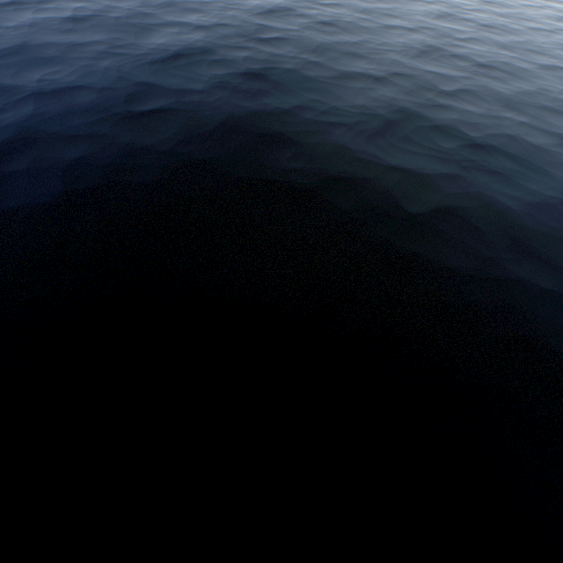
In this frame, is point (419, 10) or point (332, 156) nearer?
point (332, 156)

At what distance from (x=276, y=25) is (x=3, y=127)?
31.5 m

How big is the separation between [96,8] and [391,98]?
109 feet

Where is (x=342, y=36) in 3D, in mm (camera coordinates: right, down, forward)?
(7310, -29291, 33656)

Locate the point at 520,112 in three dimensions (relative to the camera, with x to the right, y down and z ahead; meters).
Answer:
(22.27, -15.79, 26.25)

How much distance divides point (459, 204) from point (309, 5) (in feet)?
137

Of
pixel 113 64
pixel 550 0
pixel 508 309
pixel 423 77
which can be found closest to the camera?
pixel 508 309

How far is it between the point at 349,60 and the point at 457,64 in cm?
1334

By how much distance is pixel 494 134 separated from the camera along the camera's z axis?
23.1m

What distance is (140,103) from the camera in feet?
66.3

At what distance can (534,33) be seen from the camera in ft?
145

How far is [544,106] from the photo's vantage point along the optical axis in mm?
27547

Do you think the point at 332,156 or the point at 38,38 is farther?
the point at 38,38

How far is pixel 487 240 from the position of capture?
1567cm

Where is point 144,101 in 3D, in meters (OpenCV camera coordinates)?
(-9.92, -13.05, 20.42)

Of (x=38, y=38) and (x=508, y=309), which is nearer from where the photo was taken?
(x=508, y=309)

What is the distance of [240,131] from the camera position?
63.9 feet

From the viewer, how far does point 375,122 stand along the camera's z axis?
72.6 feet

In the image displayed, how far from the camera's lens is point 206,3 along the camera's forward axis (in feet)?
117

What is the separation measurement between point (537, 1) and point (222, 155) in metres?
90.6

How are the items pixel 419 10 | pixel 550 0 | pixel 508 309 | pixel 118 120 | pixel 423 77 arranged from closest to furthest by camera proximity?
pixel 508 309
pixel 118 120
pixel 423 77
pixel 419 10
pixel 550 0

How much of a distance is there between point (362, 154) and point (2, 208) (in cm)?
2052

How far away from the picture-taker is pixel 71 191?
14.5 m
